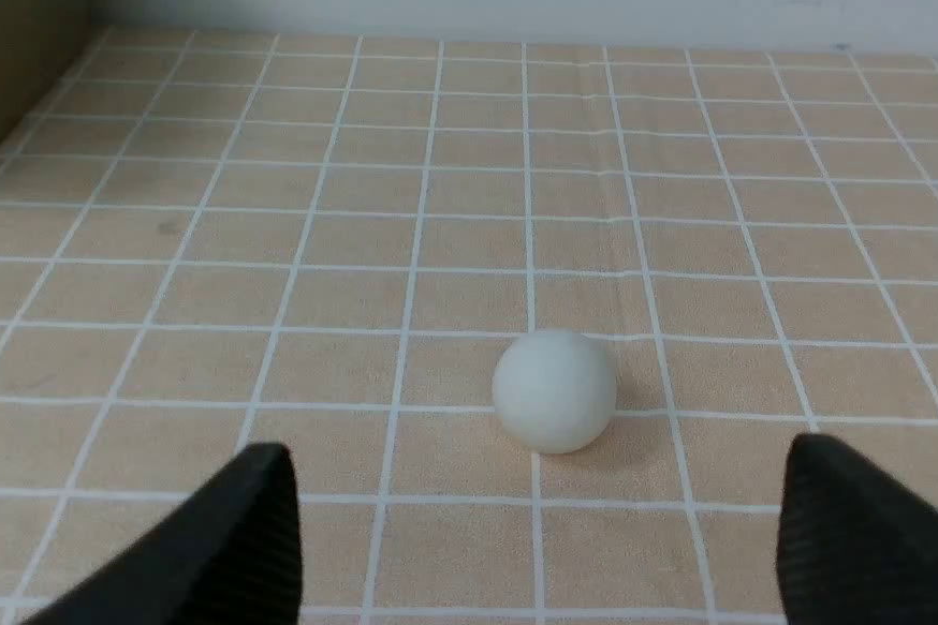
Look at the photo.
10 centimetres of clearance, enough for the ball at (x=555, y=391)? yes
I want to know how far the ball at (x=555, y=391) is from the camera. approximately 11.7 inches
